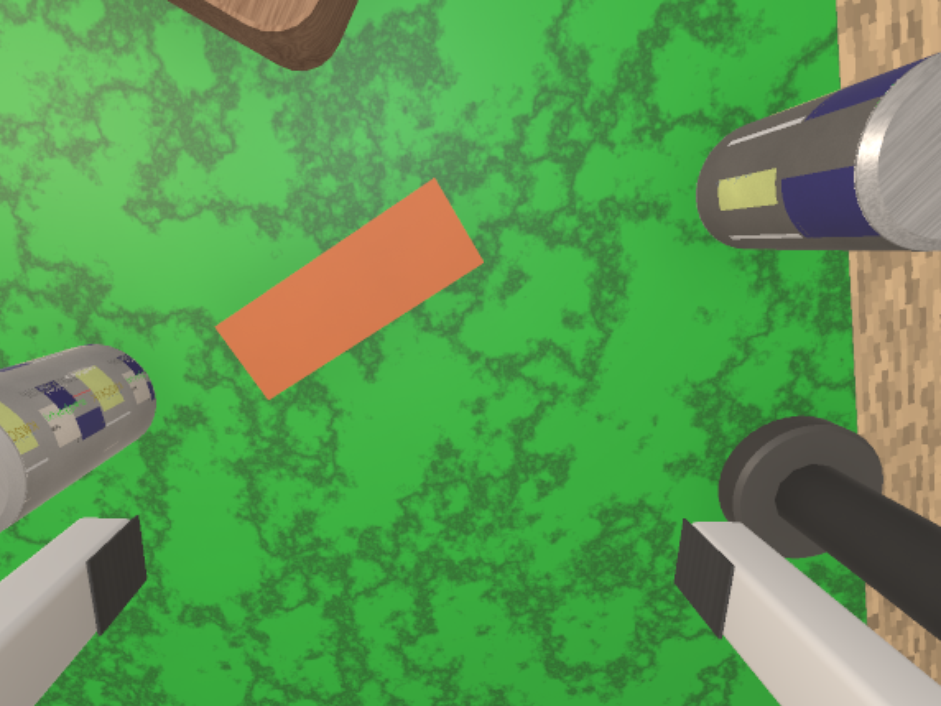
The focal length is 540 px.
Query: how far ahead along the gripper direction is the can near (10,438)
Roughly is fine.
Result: Estimated 11 cm.
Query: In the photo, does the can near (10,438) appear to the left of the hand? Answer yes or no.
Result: Yes
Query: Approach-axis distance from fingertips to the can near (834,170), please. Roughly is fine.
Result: Around 11 cm to go.
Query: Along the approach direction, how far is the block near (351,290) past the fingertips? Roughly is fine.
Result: 19 cm in the pointing direction.
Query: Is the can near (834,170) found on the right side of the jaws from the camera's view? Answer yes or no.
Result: Yes
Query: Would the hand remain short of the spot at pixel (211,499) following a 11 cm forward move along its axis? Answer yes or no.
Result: Yes
